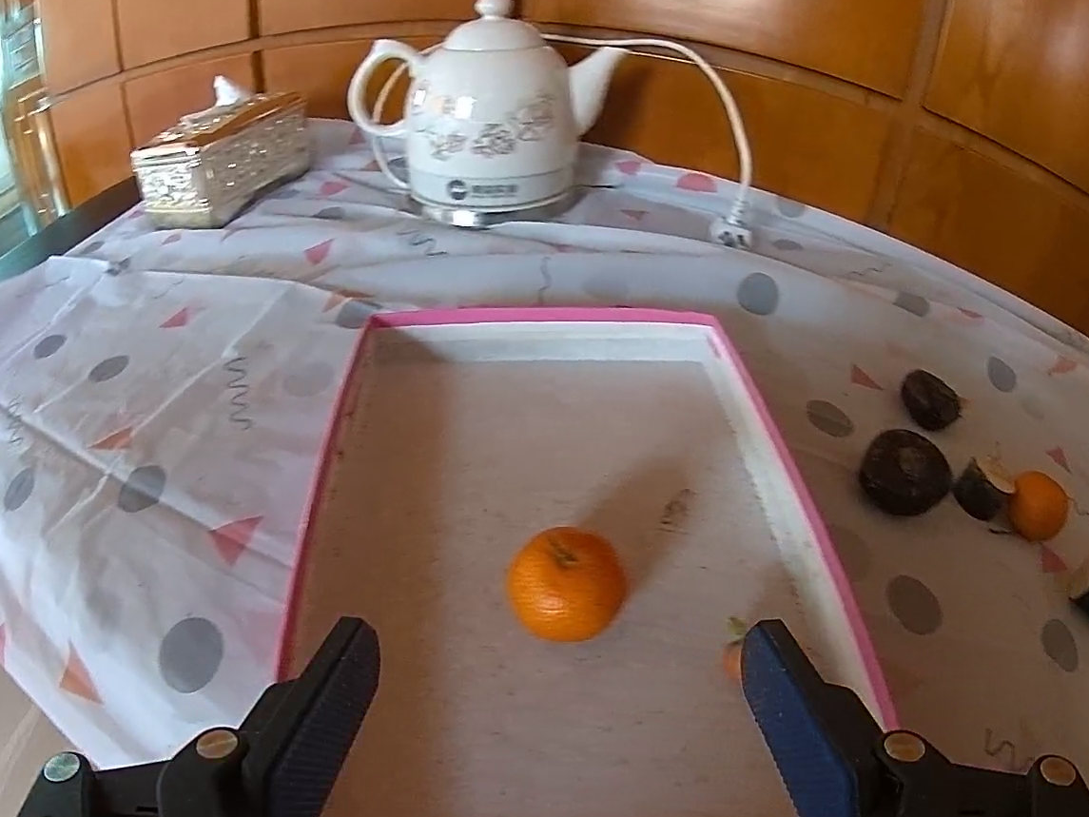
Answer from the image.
Set down on a tray, which would leave less free space on it, the whole orange at (565, 583) or the tissue box at (206, 166)? the tissue box
Leaving out the nearer of the white kettle and the whole orange at (565, 583) to the camera, is the whole orange at (565, 583) the one left? no
If a slot were just wide enough for the tissue box at (206, 166) to pass through, could the whole orange at (565, 583) pass through it too? yes
